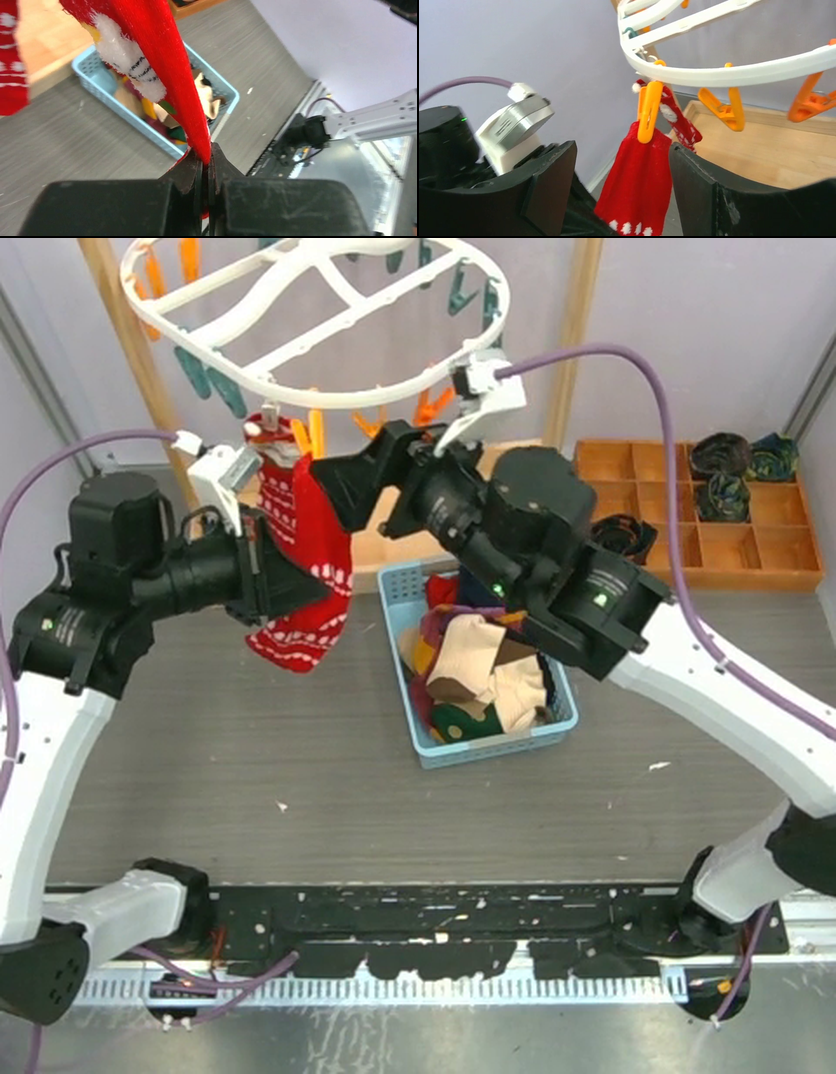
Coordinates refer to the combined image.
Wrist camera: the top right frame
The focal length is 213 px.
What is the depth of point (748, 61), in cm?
58.7
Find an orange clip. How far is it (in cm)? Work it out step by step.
Location: (647, 113)
Edge pixels: (641, 142), (652, 81)
Span in pixels = √((652 - 641)² + (142 - 81)²) = 62 px
Physical span ≈ 5.9 cm
Depth = focal length · physical span / span in pixels = 213 · 5.9 / 62 = 20.3 cm
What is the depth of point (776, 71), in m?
0.143
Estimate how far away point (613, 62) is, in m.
0.764
